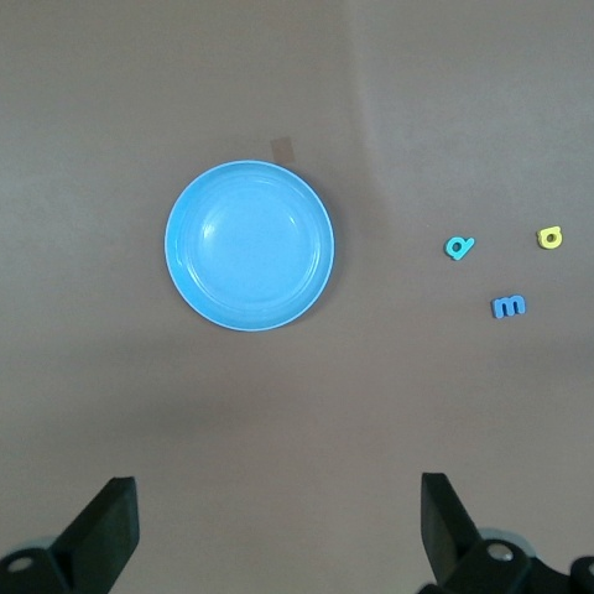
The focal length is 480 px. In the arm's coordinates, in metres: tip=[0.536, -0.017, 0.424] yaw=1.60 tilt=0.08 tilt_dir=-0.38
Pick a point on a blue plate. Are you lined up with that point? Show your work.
Blue plate: pixel (249, 232)
Going straight down, the gripper lands at: (314, 300)
Error right in the picture ≈ -0.078 m
Error up in the picture ≈ 0.080 m
Picture right, in the arm's axes = (cos(yaw), sin(yaw)) = (cos(1.60), sin(1.60)) = (-0.029, 1.000)
Picture up, in the arm's axes = (-sin(yaw), cos(yaw)) = (-1.000, -0.029)
Move = error right × picture right + error up × picture up = -0.078 × (-0.029, 1.000) + 0.080 × (-1.000, -0.029) = (-0.078, -0.080) m
Goal = tip + move = (0.536, -0.017) + (-0.078, -0.080) = (0.458, -0.097) m
Distance to move = √((-0.078)² + (-0.080)²) = 0.112 m
Lined up (within 0.02 m)? 0.112 ≥ 0.02, so no
